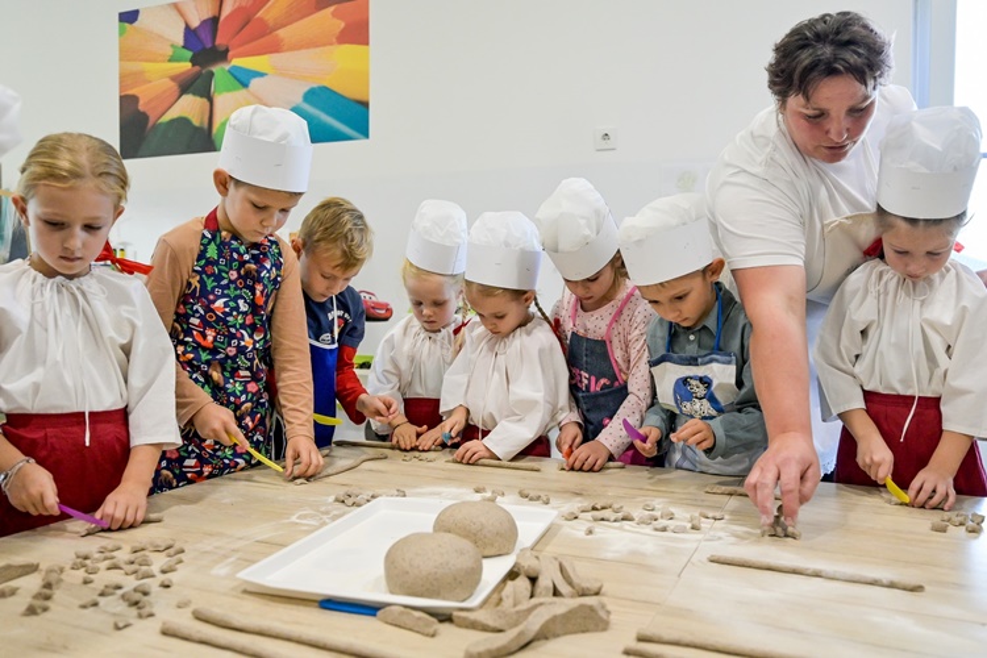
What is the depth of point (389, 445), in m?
1.886
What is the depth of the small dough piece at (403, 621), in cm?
82.3
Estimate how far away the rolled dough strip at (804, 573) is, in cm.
97.0
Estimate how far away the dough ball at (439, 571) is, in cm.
88.0
